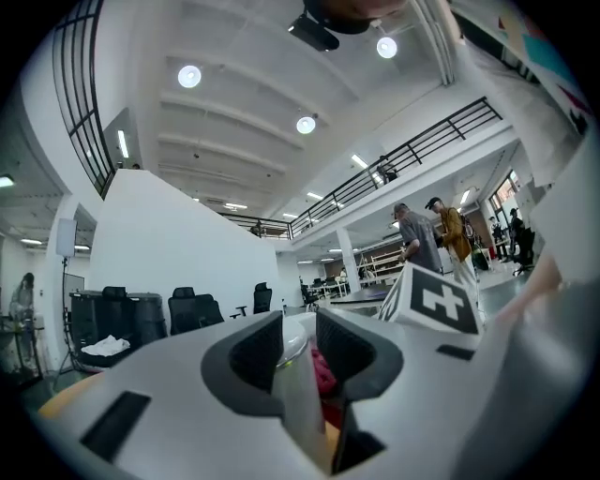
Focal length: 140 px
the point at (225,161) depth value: 5.16 meters
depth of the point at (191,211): 2.56 meters
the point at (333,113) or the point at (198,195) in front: the point at (333,113)
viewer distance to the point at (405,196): 2.89 meters
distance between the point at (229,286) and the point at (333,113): 6.31 meters
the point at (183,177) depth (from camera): 5.07 meters
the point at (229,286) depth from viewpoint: 2.64 meters
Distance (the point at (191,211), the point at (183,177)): 4.49 meters
